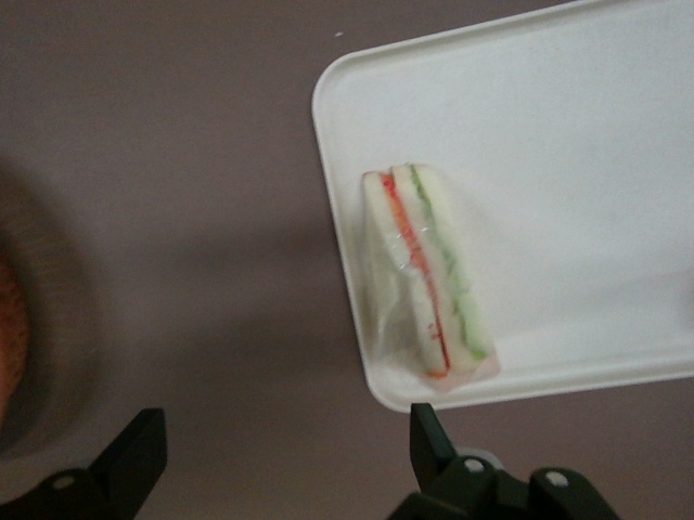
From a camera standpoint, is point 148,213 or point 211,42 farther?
point 148,213

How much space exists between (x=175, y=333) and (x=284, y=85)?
0.214 meters

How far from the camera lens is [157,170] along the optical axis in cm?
31.5

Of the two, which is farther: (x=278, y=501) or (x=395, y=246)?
(x=278, y=501)

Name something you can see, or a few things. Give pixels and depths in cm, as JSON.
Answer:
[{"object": "cream tray", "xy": [564, 152], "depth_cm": 28.8}, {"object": "sandwich", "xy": [427, 272], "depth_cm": 25.2}]

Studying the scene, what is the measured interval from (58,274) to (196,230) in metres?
0.126

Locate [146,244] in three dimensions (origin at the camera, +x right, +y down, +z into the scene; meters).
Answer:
(-0.160, -0.017, 0.330)

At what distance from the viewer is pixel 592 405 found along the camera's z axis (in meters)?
0.330

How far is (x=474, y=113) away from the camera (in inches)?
11.27

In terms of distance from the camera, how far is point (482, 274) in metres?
0.312

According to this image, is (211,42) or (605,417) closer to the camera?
(211,42)

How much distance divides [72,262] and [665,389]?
47.8 cm

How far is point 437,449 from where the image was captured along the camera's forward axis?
0.116m

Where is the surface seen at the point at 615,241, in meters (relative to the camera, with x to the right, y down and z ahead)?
(0.190, -0.018, 0.299)

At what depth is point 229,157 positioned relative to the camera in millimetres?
309

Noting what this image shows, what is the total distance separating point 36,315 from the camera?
0.351 metres

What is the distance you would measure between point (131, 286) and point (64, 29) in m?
0.191

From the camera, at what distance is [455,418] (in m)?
0.344
